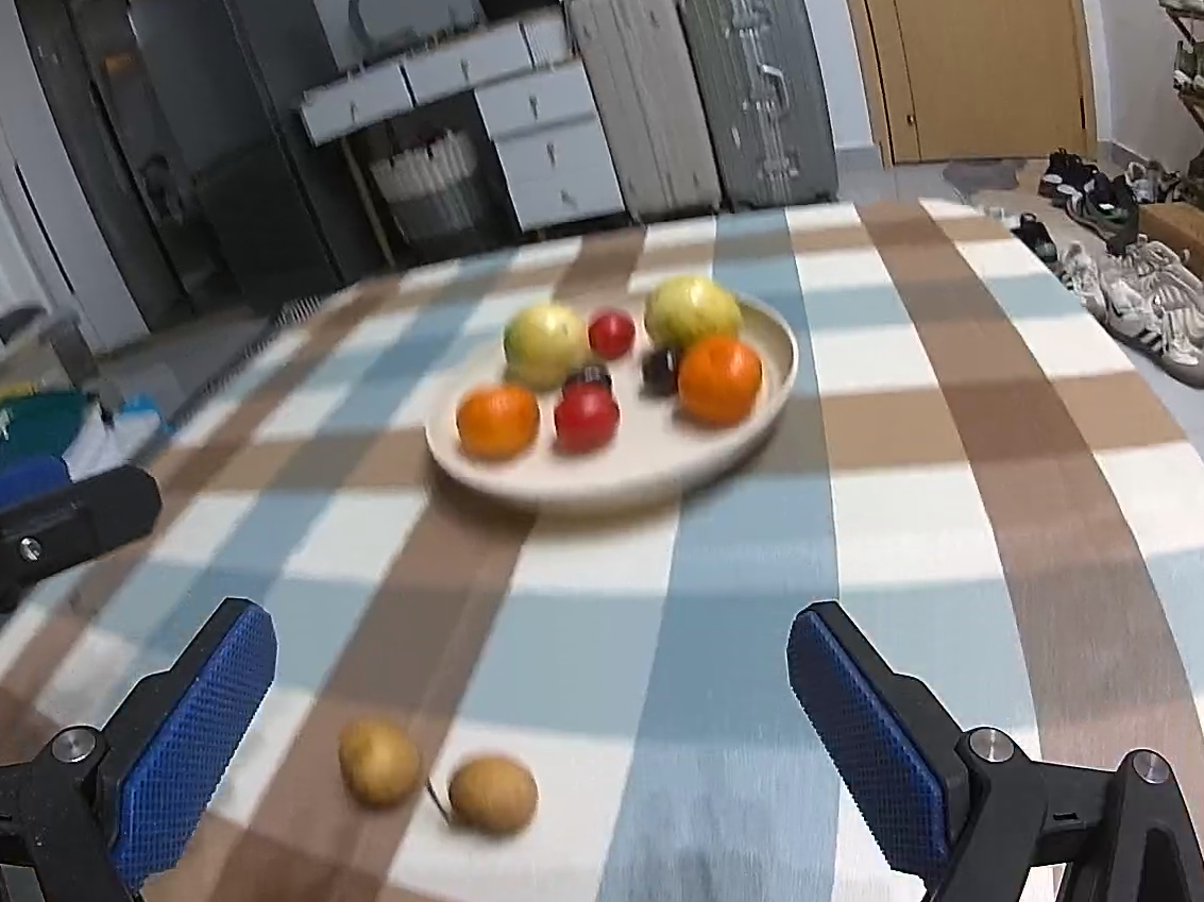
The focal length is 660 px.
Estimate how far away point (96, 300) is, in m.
2.537
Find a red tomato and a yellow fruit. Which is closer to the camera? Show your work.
Red tomato: at (587, 417), depth ≈ 27.8 cm
Yellow fruit: at (374, 752), depth ≈ 16.5 cm
Depths: 16.5 < 27.8
Closer to the camera: yellow fruit
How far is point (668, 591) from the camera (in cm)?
21.0
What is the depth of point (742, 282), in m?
0.397
